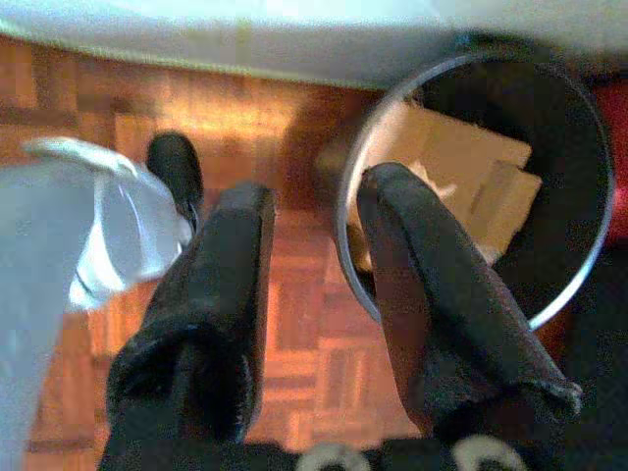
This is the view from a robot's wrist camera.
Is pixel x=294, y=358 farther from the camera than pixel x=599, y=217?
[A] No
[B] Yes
B

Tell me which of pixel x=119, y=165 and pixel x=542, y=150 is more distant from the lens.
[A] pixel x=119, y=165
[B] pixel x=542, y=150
B

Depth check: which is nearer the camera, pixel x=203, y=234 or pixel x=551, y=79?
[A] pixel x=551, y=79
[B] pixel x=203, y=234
B

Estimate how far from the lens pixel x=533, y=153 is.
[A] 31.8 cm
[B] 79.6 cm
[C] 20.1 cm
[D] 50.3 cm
D

